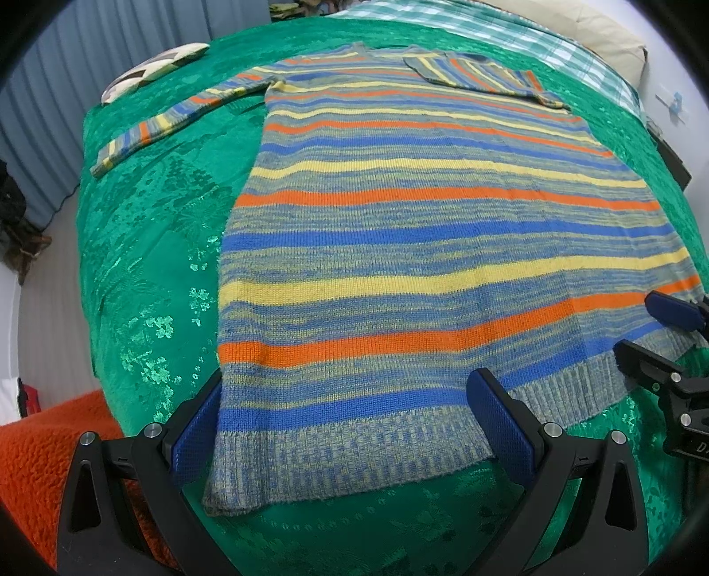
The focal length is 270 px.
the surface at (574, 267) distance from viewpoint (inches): 4
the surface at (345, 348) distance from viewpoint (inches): 4
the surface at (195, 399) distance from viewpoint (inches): 3
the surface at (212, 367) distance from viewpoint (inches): 4
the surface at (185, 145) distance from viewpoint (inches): 7
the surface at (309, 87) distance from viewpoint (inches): 8
